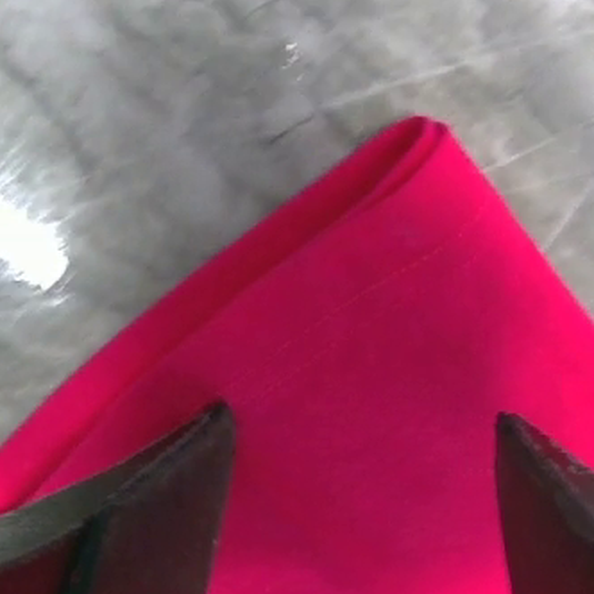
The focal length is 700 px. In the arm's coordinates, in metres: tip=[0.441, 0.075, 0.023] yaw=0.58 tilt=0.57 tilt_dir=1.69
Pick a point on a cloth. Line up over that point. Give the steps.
Cloth: at (392, 312)
Going straight down, the gripper lands at: (352, 411)
Gap right in the image ≈ 0.009 m
Gap up in the image ≈ 0.023 m
Image right, in the arm's axes = (cos(yaw), sin(yaw)) = (cos(0.58), sin(0.58)) = (0.836, 0.548)
Image up, in the arm's axes = (-sin(yaw), cos(yaw)) = (-0.548, 0.836)
Move = gap right × image right + gap up × image up = 0.009 × (0.836, 0.548) + 0.023 × (-0.548, 0.836) = (-0.005, 0.024) m
Target = tip + move = (0.441, 0.075) + (-0.005, 0.024) = (0.436, 0.099) m
Length of the move = √((-0.005)² + 0.024²) = 0.025 m
Lined up before moving (within 0.02 m)? 0.025 ≥ 0.02, so no
